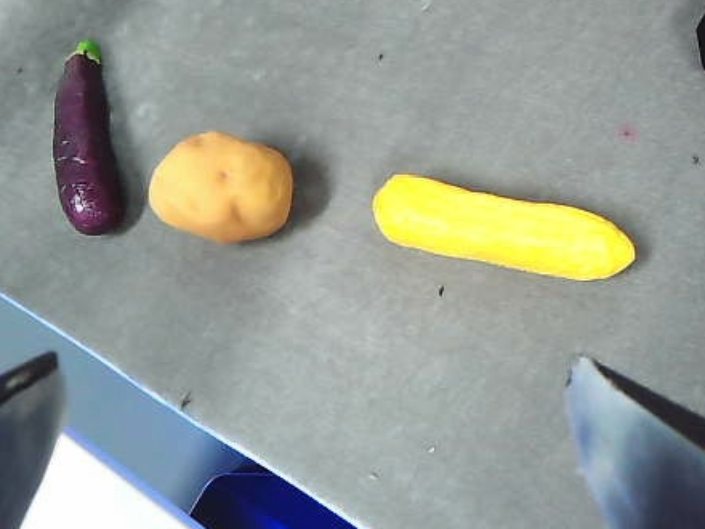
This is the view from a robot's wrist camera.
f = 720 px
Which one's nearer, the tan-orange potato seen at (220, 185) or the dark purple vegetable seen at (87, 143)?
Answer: The tan-orange potato
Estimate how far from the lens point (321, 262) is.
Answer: 428 mm
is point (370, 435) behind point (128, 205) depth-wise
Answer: Nope
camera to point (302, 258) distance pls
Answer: 432 mm
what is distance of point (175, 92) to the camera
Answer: 503 mm
